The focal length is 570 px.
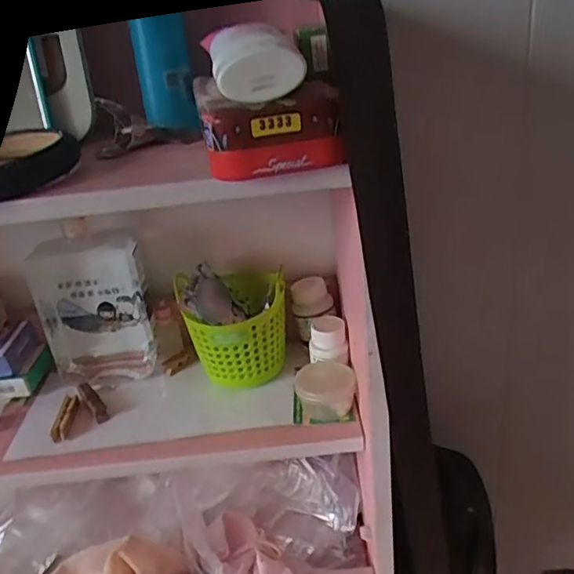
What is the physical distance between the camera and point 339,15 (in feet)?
1.07

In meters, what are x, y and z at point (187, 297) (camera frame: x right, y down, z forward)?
(-0.095, 0.010, 0.551)

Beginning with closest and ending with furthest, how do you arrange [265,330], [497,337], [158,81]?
[158,81], [265,330], [497,337]

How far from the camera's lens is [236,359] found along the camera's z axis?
0.54 m

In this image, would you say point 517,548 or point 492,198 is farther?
point 517,548

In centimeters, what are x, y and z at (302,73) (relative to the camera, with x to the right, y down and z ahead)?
(0.9, -12.0, 32.2)

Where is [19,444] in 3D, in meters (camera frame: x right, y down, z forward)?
(-0.247, 0.145, 0.530)

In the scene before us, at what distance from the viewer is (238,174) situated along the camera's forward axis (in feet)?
1.15

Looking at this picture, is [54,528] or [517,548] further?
[517,548]

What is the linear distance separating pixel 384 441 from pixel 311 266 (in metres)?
0.22

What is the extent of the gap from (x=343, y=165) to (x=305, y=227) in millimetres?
227

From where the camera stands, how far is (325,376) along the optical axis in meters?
0.52

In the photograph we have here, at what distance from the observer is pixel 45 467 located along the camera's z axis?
50.7 centimetres

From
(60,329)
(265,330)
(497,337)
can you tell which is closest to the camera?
(265,330)

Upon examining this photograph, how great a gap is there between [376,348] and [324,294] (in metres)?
0.19

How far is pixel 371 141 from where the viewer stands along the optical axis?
1.176 ft

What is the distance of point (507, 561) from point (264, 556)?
1.821ft

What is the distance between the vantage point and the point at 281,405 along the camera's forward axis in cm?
52.9

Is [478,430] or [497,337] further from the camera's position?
[478,430]

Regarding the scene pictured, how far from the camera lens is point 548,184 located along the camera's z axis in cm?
51.3

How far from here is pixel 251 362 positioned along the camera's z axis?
0.55 m

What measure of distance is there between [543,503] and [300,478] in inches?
19.39

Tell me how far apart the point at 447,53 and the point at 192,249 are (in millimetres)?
324
